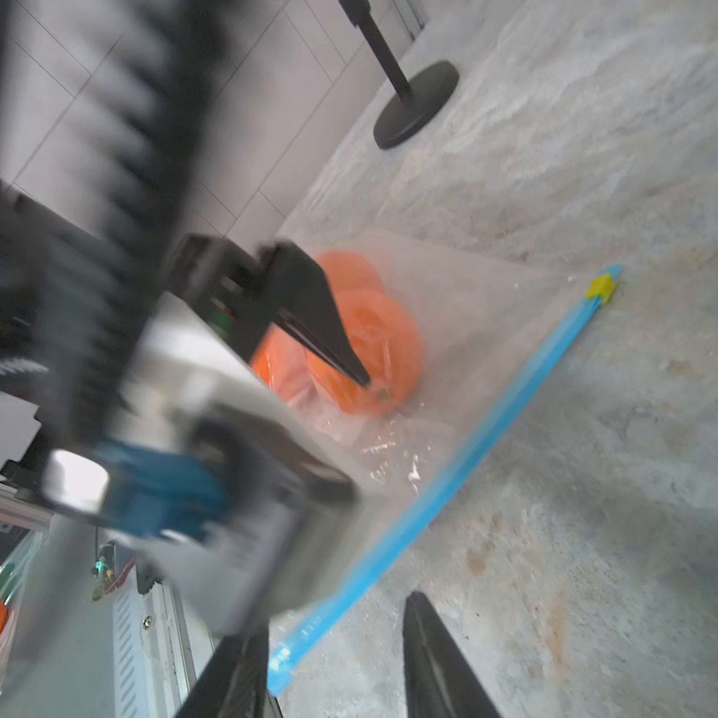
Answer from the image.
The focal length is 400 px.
1. How far do I shift left or right to line up with the light-blue zip strip at (432, 499)? Write numbers in words.
Right: six centimetres
2. How far is the light-blue zip strip at (432, 499) beyond where the jaws currently end, along the gripper axis? Write numbers in words.
Twelve centimetres
